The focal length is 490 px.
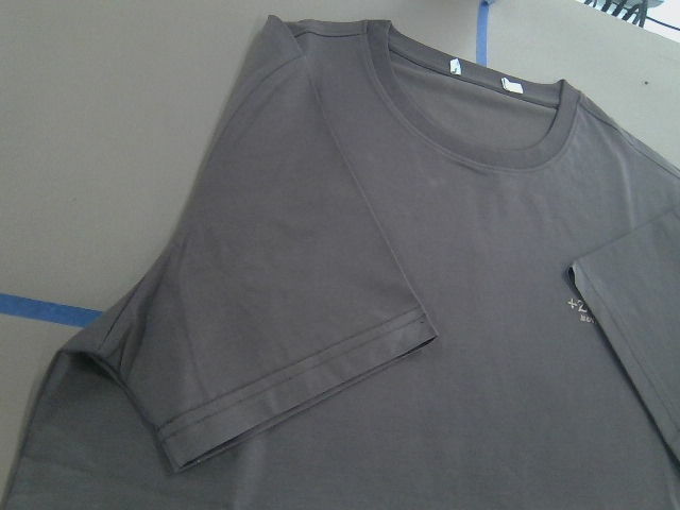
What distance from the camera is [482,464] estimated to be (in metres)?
0.298

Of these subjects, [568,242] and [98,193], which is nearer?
[98,193]

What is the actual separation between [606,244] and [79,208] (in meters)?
0.377

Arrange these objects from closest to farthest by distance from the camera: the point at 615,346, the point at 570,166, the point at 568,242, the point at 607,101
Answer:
the point at 615,346 → the point at 568,242 → the point at 570,166 → the point at 607,101

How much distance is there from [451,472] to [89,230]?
0.251 m

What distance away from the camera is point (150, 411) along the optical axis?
25.3cm

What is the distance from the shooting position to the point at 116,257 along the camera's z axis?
27.9 centimetres

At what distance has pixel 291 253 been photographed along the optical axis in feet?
1.016

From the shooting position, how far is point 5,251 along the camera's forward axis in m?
0.263

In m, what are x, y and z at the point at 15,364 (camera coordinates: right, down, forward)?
(-0.163, 0.054, 0.246)

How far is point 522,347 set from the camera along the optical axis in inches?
13.22

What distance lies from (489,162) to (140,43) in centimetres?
26.6

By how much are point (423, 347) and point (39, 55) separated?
0.994 ft

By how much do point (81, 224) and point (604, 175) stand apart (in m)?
0.400

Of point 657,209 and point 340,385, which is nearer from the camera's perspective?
point 340,385

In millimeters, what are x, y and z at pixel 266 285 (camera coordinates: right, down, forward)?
(-45, 16, 297)

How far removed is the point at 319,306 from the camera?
302 mm

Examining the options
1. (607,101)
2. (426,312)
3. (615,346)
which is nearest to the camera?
(426,312)

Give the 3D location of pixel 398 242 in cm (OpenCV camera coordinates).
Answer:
(4.0, -1.0, 33.6)

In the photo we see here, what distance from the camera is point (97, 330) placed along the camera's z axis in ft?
0.845

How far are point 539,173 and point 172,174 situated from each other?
0.280 meters

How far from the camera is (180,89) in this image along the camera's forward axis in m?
0.329

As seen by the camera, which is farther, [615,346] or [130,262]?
[615,346]
